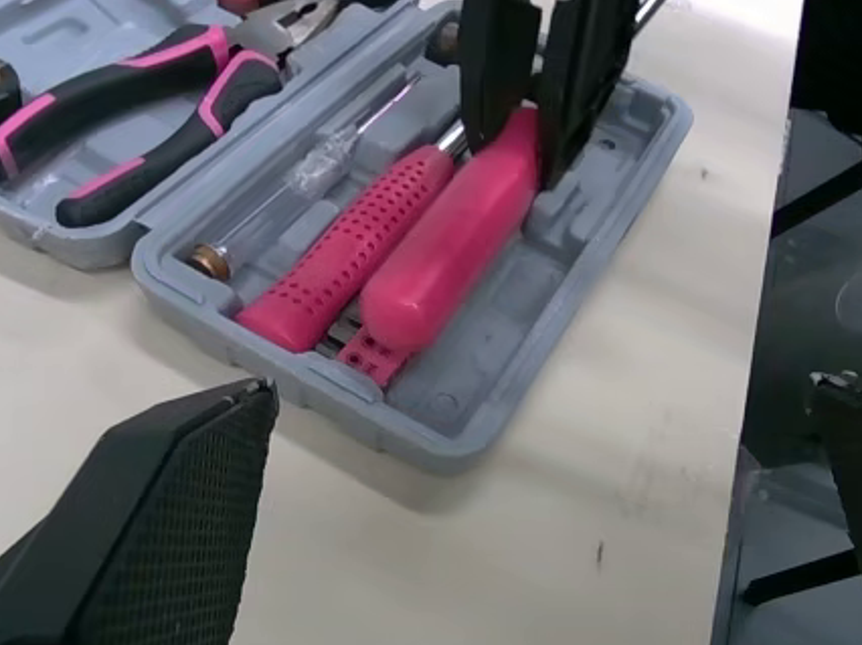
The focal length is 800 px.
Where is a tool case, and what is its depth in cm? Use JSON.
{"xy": [65, 11], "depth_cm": 30.3}
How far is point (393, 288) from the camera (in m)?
0.210
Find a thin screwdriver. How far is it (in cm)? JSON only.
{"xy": [326, 164], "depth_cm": 27.1}
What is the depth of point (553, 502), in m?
0.228
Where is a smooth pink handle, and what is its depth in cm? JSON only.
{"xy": [411, 300], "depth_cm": 20.8}
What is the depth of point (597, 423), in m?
0.247
